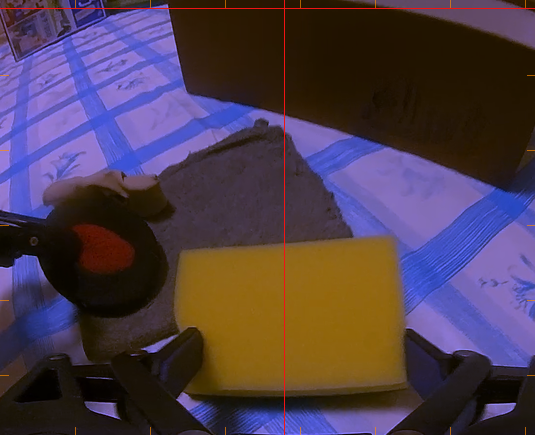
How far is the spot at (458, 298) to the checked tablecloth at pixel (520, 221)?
Straight line: 92 millimeters.
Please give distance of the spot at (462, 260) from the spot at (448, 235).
About 22 millimeters apart.
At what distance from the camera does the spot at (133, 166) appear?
It's roughly 309 millimeters from the lens.
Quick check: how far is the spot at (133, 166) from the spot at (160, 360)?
Around 246 millimeters, point to point.
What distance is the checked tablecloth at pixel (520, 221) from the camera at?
Somewhere near 219 millimeters.
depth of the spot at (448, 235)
About 219 millimeters from the camera.
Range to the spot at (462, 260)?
That's 204 millimeters.
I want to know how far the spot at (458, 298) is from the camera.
Around 186 millimeters.
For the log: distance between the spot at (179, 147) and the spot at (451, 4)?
Around 369 millimeters, point to point.
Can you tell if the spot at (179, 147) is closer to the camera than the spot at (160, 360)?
no
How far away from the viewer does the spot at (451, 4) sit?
359 millimeters or so.
